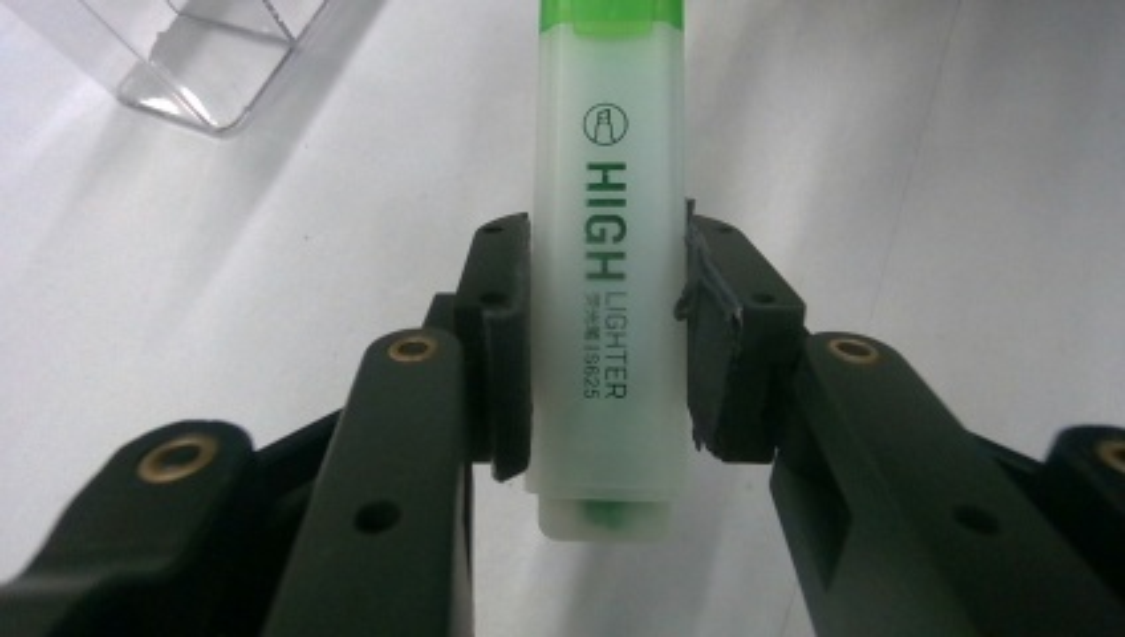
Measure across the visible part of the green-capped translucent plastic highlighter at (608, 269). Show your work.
Actual span ≈ 2.1 cm
Opposite edges: (533, 268), (679, 271)
Span in the image = √((679 − 533)² + (271 − 268)²) = 146 px
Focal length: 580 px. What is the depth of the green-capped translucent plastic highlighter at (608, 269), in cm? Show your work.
Depth = focal length × actual span ÷ span in the image = 580 × 2.1 ÷ 146 = 8.3 cm
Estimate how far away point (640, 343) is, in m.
0.081
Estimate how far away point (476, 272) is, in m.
0.081
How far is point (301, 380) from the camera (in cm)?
16.2
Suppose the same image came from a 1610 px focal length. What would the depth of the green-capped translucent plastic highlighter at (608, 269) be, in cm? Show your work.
Depth = focal length × actual span ÷ span in the image = 1610 × 2.1 ÷ 146 = 23.2 cm
